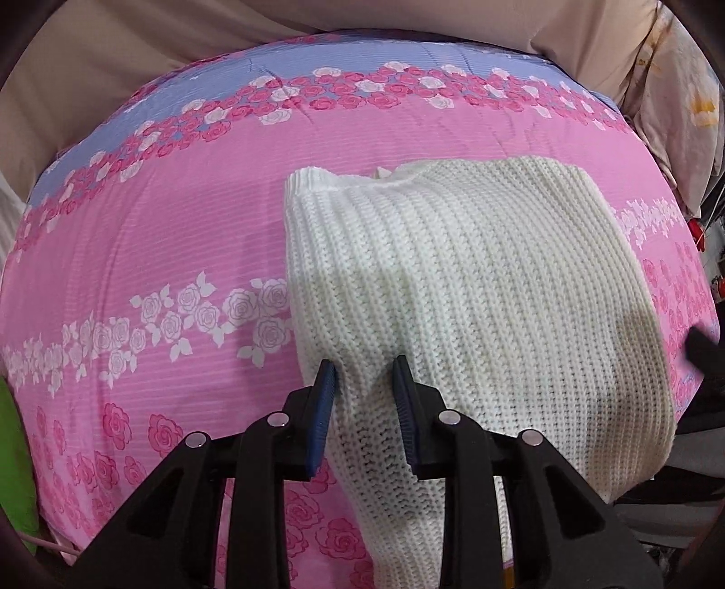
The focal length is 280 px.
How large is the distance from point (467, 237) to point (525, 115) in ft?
1.058

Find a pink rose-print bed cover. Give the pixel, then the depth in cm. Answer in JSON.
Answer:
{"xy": [136, 254], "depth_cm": 18.9}

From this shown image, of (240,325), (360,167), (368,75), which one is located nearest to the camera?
(240,325)

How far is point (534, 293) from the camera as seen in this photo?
4.74 inches

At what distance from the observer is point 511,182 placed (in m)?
0.159

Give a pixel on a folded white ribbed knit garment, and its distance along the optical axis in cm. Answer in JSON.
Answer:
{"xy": [476, 295], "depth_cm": 12.2}

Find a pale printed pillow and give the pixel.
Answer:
(689, 100)

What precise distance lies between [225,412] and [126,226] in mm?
212

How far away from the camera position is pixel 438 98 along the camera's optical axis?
0.902 ft

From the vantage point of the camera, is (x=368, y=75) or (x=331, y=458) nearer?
(x=331, y=458)

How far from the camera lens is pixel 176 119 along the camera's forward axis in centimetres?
26.0

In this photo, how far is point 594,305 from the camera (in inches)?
4.42

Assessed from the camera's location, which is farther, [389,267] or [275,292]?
[275,292]

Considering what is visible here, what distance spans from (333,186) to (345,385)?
11.0 centimetres

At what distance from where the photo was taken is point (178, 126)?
254mm

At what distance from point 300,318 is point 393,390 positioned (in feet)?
0.173

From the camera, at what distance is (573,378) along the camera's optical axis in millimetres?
106

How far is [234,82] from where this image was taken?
28.5 cm

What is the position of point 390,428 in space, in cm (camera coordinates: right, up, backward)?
(1.2, -5.5, -10.7)

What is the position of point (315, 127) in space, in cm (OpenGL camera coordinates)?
(-4.7, 17.0, -24.4)
